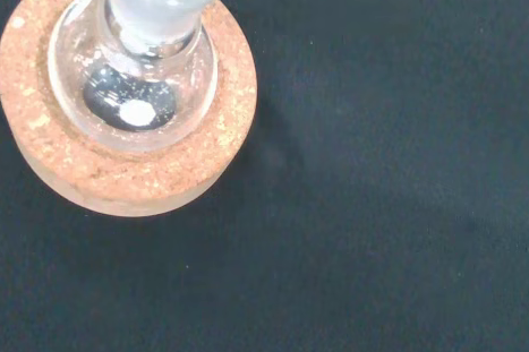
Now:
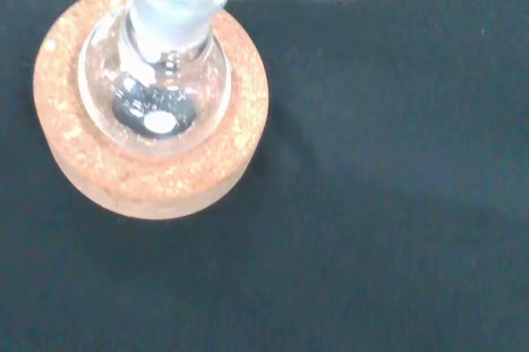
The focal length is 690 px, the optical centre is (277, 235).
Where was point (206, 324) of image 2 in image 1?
[177, 331]
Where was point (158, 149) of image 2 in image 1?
[134, 145]
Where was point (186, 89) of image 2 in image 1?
[168, 82]
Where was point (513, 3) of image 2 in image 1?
[515, 1]
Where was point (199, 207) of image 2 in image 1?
[176, 206]
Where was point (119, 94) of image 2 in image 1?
[93, 83]
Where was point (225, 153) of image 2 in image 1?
[208, 152]
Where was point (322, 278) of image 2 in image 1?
[302, 286]
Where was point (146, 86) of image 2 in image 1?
[124, 77]
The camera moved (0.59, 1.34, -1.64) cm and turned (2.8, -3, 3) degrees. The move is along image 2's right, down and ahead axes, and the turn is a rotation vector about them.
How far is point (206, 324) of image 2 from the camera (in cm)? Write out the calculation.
Same point in image 1: (177, 331)
Lens distortion: small
Without the rotation = (177, 331) rotated by (-2.8, 3, -3) degrees = (219, 369)
Parallax in y = 369 − 324 = 45 px
Pixels from centre = 369 − 235 = 134 px
Depth = (focal length × move down − pixels from centre × move ahead) ÷ parallax = (690 × 1.34 − 134 × (-1.64)) ÷ 45 = (924.6 − (-219.76)) ÷ 45 = 1144.36 ÷ 45 = 25.4 cm
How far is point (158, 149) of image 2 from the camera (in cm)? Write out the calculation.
Same point in image 1: (134, 145)
Lens distortion: small
Without the rotation = (134, 145) rotated by (-2.8, 3, -3) degrees = (168, 186)
Parallax in y = 186 − 149 = 37 px
Pixels from centre = 186 − 235 = -49 px
Depth = (focal length × move down − pixels from centre × move ahead) ÷ parallax = (690 × 1.34 − (-49) × (-1.64)) ÷ 37 = (924.6 − 80.36) ÷ 37 = 844.24 ÷ 37 = 22.8 cm
